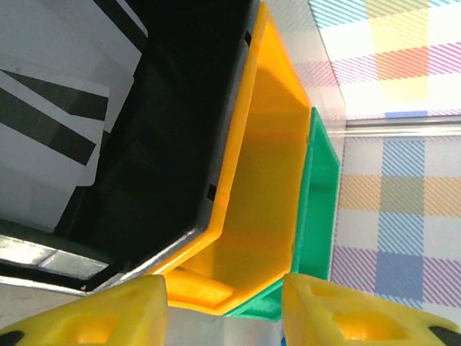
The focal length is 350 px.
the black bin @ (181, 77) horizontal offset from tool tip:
2.2 centimeters to the left
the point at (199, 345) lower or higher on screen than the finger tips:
lower
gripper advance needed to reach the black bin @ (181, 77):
12.6 centimeters
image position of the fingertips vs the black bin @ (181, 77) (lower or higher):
lower
